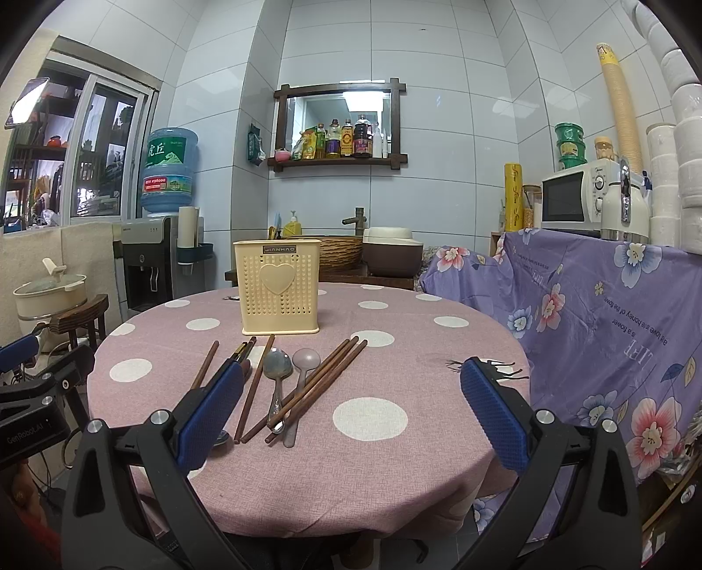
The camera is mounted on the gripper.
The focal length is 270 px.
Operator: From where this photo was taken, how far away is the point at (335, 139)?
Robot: 128.6 centimetres
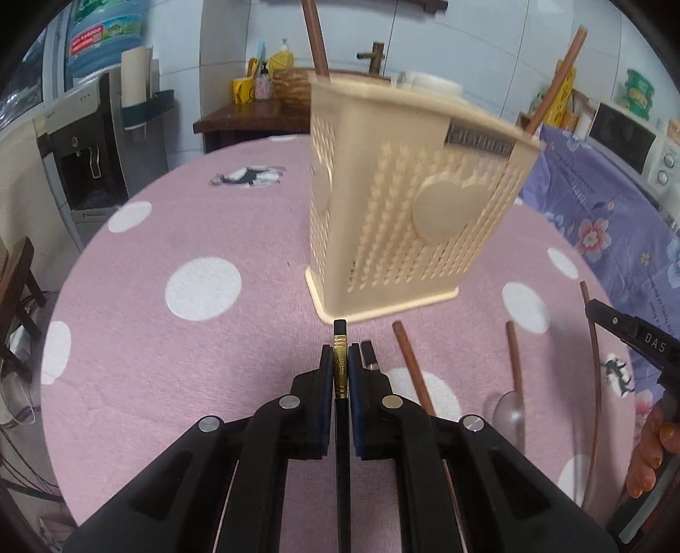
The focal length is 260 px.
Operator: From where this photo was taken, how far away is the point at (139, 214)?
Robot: 25.6 centimetres
